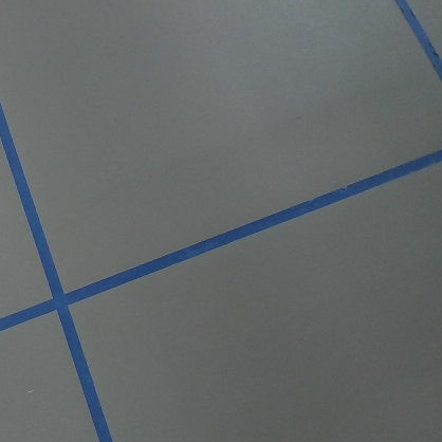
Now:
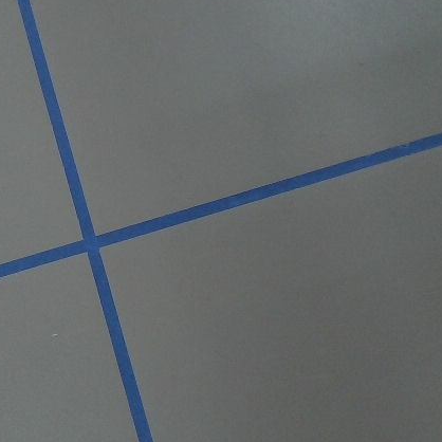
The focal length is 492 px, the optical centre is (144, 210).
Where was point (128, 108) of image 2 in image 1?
[88, 173]
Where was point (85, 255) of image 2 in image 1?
[55, 313]
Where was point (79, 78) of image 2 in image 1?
[42, 149]
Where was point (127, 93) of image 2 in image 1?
[86, 159]
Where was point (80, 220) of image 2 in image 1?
[49, 280]
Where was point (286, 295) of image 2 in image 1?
[244, 337]
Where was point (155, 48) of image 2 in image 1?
[110, 116]
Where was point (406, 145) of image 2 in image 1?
[345, 188]
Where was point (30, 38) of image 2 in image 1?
out of view
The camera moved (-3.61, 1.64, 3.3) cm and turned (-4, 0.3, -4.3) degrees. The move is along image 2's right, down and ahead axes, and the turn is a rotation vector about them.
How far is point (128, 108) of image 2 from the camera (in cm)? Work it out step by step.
Same point in image 1: (88, 173)
Lens distortion: small
With the camera's turn undone = (88, 173) rotated by (4, -0.3, 4.3) degrees = (89, 134)
Parallax in x = 89 - 128 = -39 px
Pixels from centre = 89 - 144 = -55 px
Depth = (focal length * move right - pixels from centre * move ahead) / parallax = (492 * (-3.61) - (-55) * 3.3) / (-39) = (-1776.12 - (-181.5)) / (-39) = -1594.62 / (-39) = 40.9 cm
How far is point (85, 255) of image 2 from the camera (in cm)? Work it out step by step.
Same point in image 1: (55, 313)
Lens distortion: small
With the camera's turn undone = (55, 313) rotated by (4, -0.3, 4.3) degrees = (47, 271)
Parallax in x = 47 - 85 = -38 px
Pixels from centre = 47 - 144 = -97 px
Depth = (focal length * move right - pixels from centre * move ahead) / parallax = (492 * (-3.61) - (-97) * 3.3) / (-38) = (-1776.12 - (-320.1)) / (-38) = -1456.02 / (-38) = 38.3 cm
